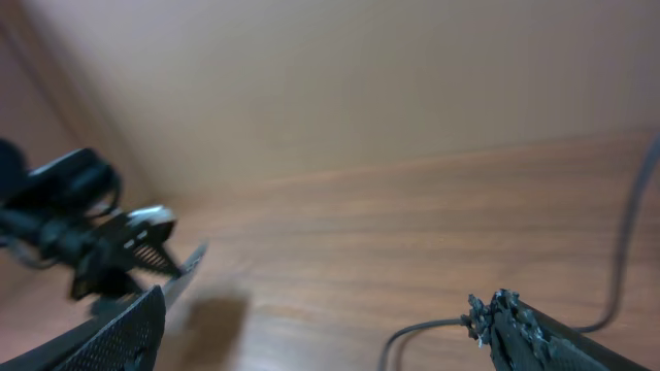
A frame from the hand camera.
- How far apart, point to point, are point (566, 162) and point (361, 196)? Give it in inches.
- 11.7 in
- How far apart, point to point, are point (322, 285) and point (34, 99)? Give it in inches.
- 35.2 in
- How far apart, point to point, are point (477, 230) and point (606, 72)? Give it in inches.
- 11.6 in
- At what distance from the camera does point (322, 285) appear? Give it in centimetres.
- 39.6 cm
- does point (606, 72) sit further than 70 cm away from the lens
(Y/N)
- N
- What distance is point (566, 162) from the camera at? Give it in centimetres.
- 45.2 cm
